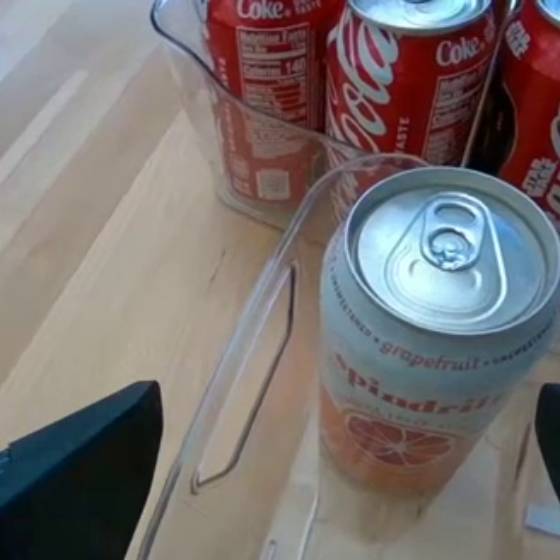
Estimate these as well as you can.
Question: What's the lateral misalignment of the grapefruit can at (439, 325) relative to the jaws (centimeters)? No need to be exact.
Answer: right: 3

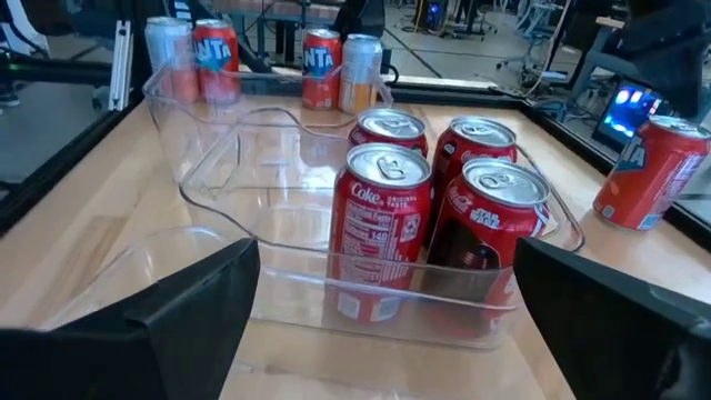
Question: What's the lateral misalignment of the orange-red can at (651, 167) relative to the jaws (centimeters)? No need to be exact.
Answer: right: 30

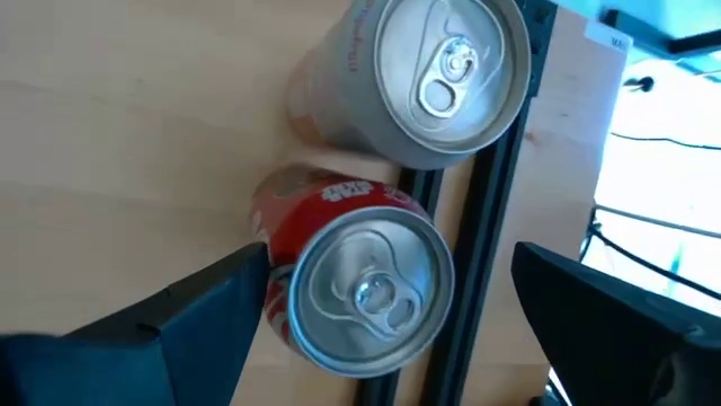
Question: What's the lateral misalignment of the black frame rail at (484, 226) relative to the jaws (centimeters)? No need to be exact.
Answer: right: 7

